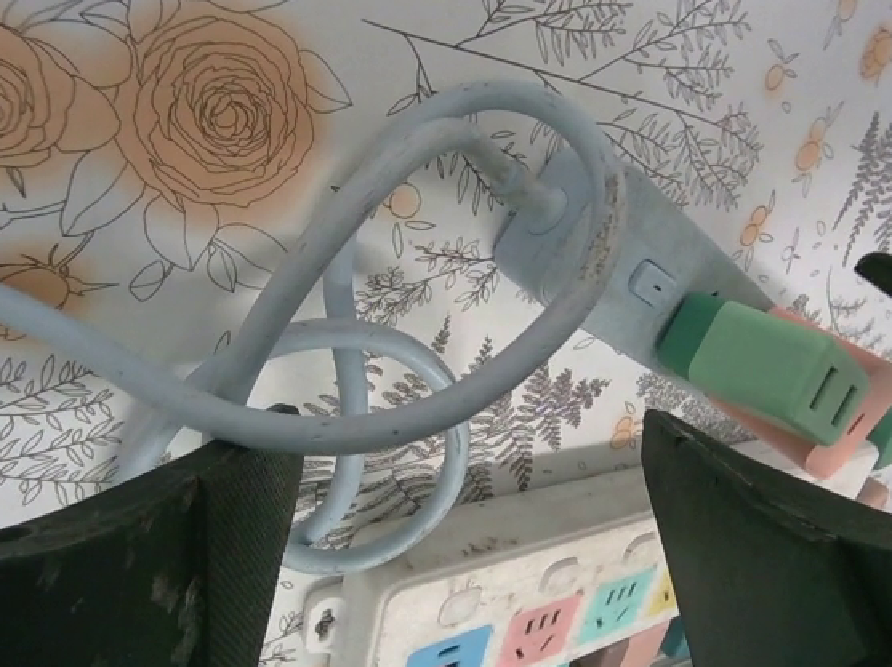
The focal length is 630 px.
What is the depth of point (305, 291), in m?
0.134
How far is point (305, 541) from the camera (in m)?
0.187
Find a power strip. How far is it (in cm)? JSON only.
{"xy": [532, 579], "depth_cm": 22.0}
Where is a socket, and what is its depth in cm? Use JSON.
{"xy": [668, 259], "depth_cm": 18.5}
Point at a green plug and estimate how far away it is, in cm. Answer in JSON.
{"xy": [771, 367], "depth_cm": 16.9}
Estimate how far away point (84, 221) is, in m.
0.129
